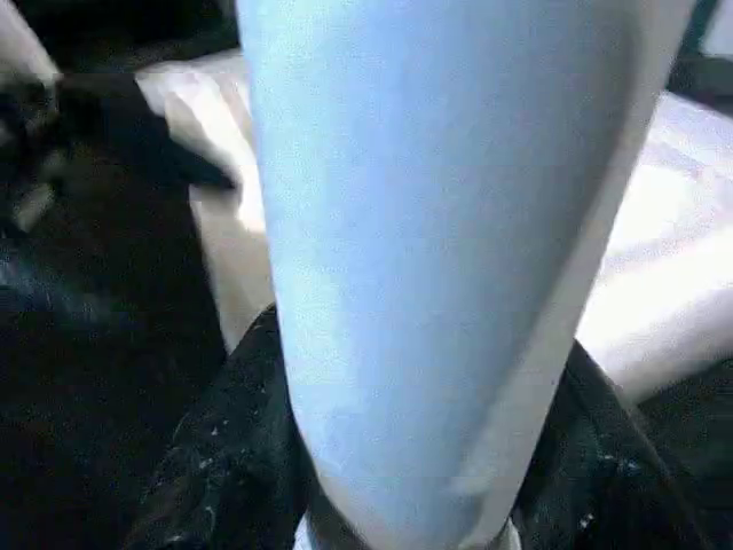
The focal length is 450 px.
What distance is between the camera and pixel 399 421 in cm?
6.1

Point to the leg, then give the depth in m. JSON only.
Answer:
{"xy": [434, 228], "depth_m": 0.048}

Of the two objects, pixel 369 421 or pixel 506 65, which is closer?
pixel 506 65

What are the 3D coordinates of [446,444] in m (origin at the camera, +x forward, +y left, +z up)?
(0.063, -0.011, -0.023)

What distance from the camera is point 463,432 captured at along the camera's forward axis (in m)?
0.06

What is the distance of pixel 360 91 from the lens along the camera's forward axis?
0.04 m

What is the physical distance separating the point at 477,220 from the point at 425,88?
0.01m

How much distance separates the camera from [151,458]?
21.6 cm

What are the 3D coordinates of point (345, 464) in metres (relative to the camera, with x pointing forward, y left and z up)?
(0.069, 0.003, -0.028)

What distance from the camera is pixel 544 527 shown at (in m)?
0.07

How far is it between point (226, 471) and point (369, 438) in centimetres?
1.9

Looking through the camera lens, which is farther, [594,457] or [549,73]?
[594,457]

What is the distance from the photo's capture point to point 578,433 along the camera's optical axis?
0.216ft

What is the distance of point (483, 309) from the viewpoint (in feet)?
0.17

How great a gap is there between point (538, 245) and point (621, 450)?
0.03m

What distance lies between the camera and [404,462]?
0.213ft

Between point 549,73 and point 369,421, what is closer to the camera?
point 549,73
